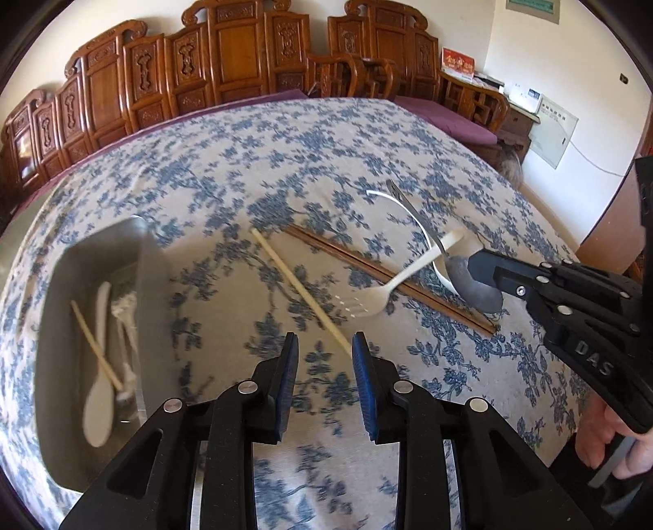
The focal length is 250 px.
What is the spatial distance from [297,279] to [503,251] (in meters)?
0.233

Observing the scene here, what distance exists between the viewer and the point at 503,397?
142 mm

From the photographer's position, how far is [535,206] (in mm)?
1204

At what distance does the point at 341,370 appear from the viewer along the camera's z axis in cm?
15.8

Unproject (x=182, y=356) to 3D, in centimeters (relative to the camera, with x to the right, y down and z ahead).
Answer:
(-10.4, 5.7, 15.4)

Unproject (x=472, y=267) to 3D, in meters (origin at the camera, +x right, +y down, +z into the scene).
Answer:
(0.089, -0.006, 0.134)

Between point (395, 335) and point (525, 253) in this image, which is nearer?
point (395, 335)

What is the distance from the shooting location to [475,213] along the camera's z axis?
27.4cm

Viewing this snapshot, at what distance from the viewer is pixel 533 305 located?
8.9 centimetres

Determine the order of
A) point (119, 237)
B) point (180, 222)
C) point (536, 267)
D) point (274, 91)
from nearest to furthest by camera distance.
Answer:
point (536, 267), point (119, 237), point (180, 222), point (274, 91)

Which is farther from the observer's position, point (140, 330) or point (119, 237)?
point (119, 237)

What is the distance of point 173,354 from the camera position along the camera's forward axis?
5.95 inches

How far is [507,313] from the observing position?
0.614 ft

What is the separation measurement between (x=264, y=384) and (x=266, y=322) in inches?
3.78

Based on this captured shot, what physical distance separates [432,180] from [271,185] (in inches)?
8.46

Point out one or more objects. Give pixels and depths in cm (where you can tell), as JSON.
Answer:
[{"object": "metal tray", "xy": [53, 310]}, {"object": "white plastic fork", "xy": [392, 285], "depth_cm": 19.6}, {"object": "blue floral cloth", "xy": [286, 163], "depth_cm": 30.7}]

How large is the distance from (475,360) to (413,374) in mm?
56

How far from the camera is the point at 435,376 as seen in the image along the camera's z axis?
6.13 inches
